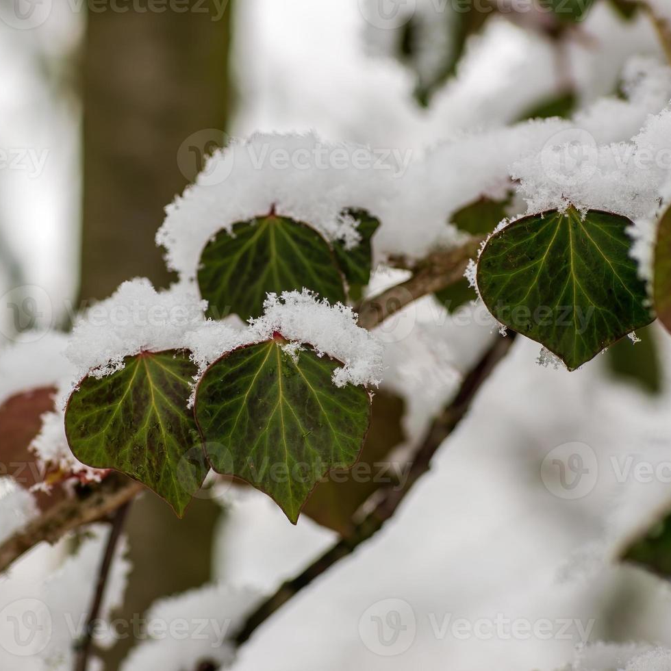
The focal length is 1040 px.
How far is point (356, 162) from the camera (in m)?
0.331
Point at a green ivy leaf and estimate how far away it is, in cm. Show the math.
Location: (280, 420)
Opposite edges: (199, 383), (359, 454)
Size in the image = √((359 - 199)² + (454 - 383)²) = 175 px
Actual size ≈ 4.5 cm
Distance from the camera = focal length · actual size / size in the image = 1040 · 4.5 / 175 = 26.7 cm
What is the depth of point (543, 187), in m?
0.279
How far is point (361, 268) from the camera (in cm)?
31.9
